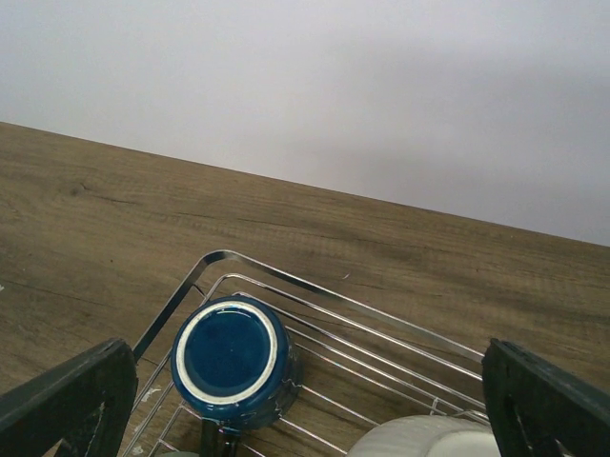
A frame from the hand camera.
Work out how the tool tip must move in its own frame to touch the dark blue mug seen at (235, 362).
Left by 4.9 cm / down by 11.7 cm / forward by 11.7 cm.
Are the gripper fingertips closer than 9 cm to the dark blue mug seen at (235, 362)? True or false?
False.
